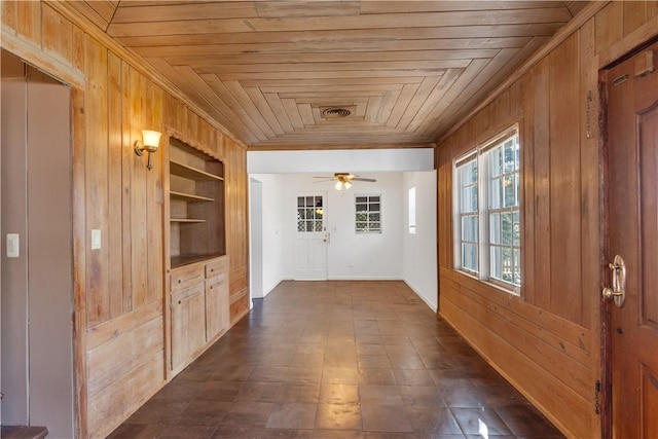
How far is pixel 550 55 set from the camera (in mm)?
2182

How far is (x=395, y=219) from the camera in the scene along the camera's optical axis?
7910 mm

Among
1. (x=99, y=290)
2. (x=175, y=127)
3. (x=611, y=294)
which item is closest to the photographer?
(x=611, y=294)

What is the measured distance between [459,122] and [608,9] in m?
2.18

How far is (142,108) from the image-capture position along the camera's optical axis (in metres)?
2.55

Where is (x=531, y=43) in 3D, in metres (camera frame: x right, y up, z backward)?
(1.28, 1.11, -2.20)

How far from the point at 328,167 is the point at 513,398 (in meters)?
3.57

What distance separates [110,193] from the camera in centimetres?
220

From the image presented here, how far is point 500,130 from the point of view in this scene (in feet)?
9.56

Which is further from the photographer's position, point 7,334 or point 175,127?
point 175,127

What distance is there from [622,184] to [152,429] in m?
2.98

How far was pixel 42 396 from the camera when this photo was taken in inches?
75.5

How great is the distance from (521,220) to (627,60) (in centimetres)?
121

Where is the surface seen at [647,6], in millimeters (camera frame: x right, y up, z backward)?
(1368, 915, -1490)

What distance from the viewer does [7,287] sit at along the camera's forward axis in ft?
6.33

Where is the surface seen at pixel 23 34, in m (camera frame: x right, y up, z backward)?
(-1.41, 0.85, -1.60)

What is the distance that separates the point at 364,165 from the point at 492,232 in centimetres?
223

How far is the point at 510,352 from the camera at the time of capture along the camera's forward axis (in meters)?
2.74

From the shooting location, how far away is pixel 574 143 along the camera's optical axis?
197cm

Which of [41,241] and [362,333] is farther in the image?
[362,333]

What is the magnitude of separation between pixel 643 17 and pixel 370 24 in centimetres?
125

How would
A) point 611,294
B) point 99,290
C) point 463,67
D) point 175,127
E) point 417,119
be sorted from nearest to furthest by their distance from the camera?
point 611,294 < point 99,290 < point 463,67 < point 175,127 < point 417,119

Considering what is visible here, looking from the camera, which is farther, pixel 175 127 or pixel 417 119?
pixel 417 119
